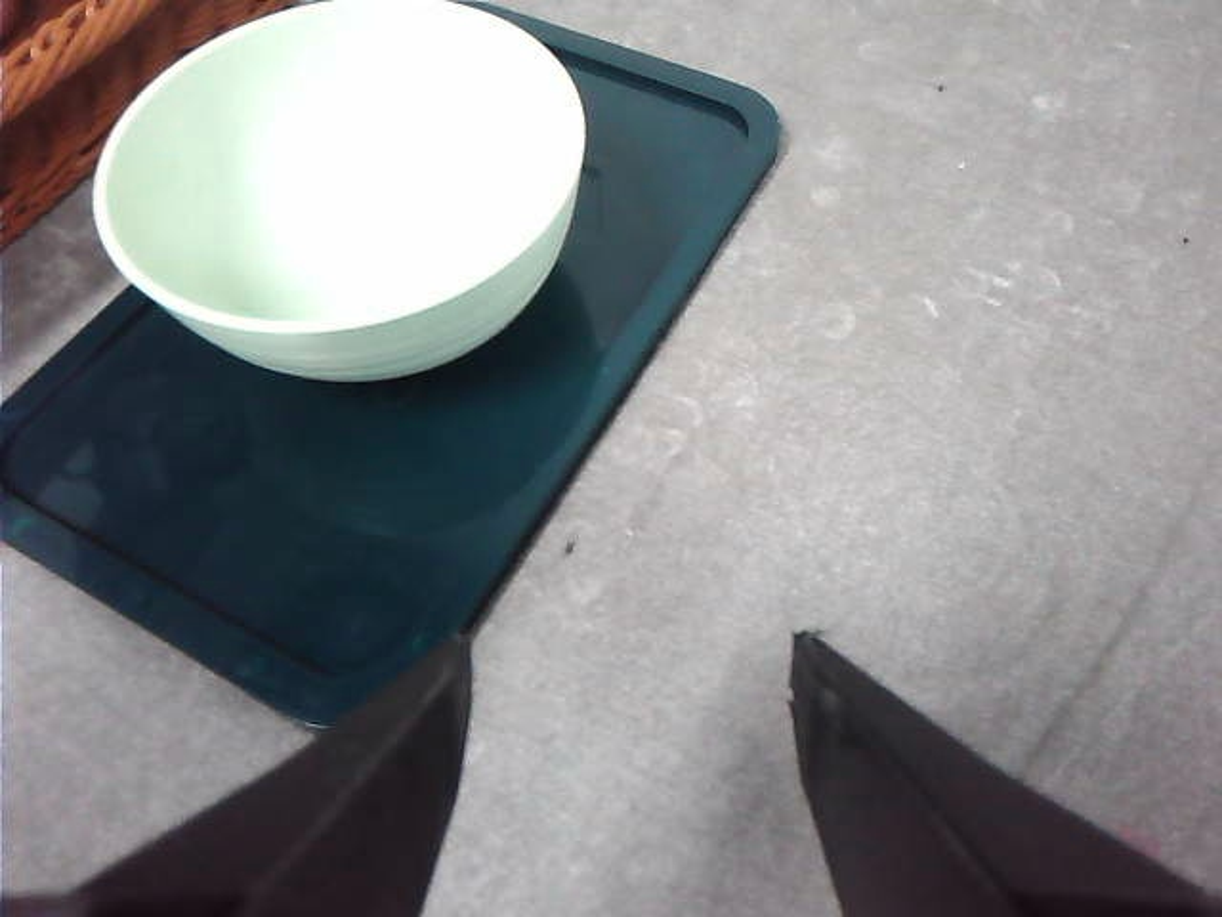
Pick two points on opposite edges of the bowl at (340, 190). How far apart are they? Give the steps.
True size ≈ 12.5 cm
Opposite edges: (94, 190), (575, 190)
Apparent size = 575 − 94 = 481 px
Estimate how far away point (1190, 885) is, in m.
0.068
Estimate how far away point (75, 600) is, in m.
0.237
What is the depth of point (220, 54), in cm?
25.7
